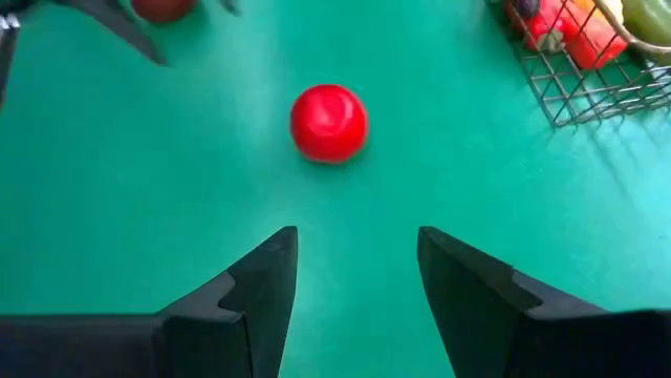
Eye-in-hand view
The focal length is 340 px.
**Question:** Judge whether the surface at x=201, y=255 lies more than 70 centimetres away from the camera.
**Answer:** no

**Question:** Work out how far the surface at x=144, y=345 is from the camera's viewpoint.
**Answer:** Approximately 3.6 centimetres.

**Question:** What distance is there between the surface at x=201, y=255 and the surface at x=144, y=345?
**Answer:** approx 27.7 centimetres

